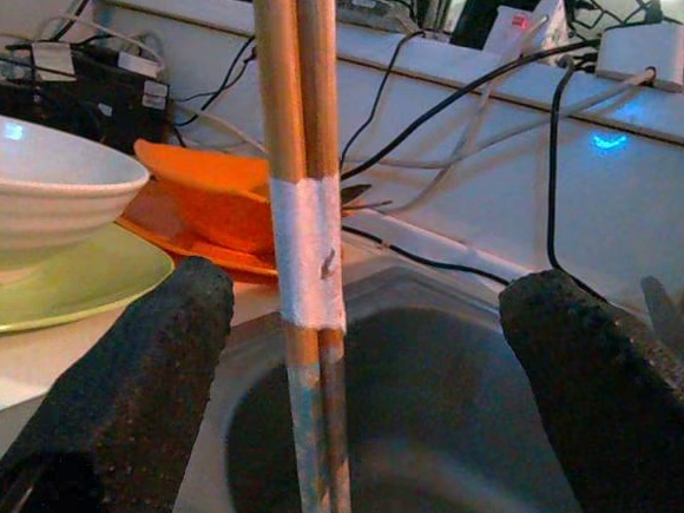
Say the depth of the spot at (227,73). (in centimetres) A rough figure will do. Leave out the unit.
65
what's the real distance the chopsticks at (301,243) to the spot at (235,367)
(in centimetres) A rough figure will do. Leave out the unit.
18
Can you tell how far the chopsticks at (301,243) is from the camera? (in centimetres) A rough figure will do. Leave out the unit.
8
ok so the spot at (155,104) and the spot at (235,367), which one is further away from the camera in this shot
spot at (155,104)
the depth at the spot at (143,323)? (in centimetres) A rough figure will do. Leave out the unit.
7
